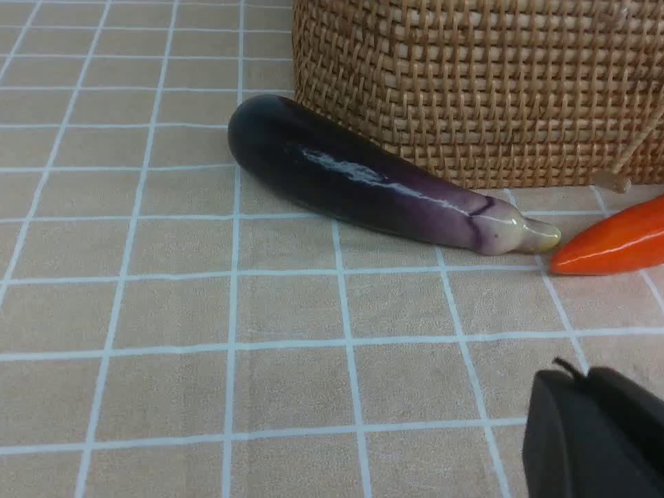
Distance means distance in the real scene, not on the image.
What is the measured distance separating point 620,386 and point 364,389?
14.4cm

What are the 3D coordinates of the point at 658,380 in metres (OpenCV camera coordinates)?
(0.134, 0.054, 0.257)

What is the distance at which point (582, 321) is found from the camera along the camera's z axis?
277mm

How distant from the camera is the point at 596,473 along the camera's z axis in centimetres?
8.4

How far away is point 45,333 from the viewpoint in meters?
0.248

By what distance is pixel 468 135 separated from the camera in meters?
0.293

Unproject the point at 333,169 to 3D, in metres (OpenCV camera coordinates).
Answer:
(0.000, -0.036, 0.284)

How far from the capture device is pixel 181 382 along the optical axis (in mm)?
236

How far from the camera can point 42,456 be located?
8.27 inches

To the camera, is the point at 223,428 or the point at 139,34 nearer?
the point at 223,428

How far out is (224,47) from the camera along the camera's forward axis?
437 mm

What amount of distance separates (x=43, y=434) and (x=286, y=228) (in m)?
0.140

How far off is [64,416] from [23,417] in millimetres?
14

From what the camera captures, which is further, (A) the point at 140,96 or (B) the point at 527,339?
(A) the point at 140,96

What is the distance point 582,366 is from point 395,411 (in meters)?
0.085

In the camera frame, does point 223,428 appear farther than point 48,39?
No

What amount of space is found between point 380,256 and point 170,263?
97 mm

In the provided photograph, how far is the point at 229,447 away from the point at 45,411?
67mm

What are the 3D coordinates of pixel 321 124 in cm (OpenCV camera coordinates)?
(-0.5, -5.9, 29.5)

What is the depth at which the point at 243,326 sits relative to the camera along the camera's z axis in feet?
0.848

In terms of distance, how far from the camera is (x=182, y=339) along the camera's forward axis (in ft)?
0.823
